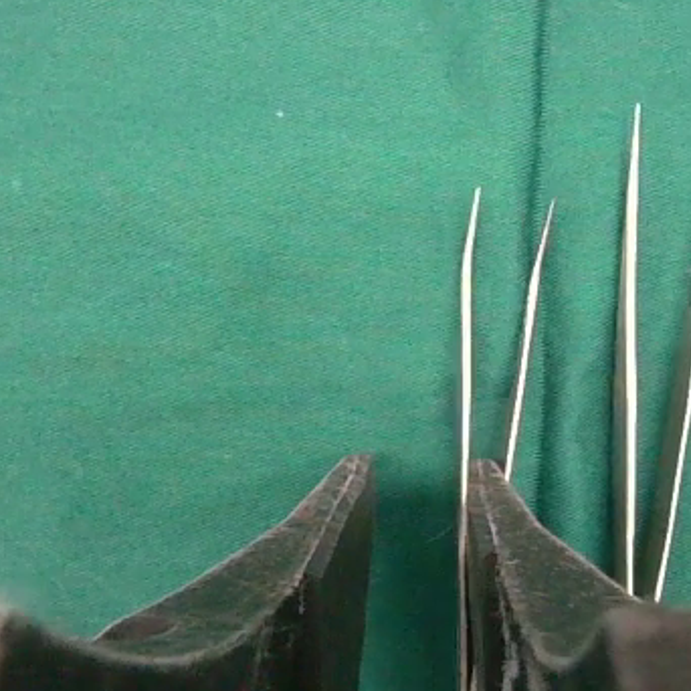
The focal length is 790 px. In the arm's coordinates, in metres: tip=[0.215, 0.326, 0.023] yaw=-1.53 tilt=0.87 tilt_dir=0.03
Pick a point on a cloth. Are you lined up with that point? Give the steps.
Cloth: pixel (146, 150)
Where the gripper would land if it went straight down: (421, 479)
Gap right in the image ~ -0.050 m
Gap up in the image ~ 0.064 m
Image right, in the arm's axes = (cos(yaw), sin(yaw)) = (cos(-1.53), sin(-1.53)) = (0.041, -0.999)
Image up, in the arm's axes = (-sin(yaw), cos(yaw)) = (0.999, 0.041)
Move = gap right * image right + gap up * image up = -0.050 * (0.041, -0.999) + 0.064 * (0.999, 0.041) = (0.062, 0.053) m
Target = tip + move = (0.215, 0.326) + (0.062, 0.053) = (0.277, 0.379) m
Distance to move = sqrt(0.062**2 + 0.053**2) = 0.082 m
Lined up (within 0.02 m)? 0.082 >= 0.02, so no
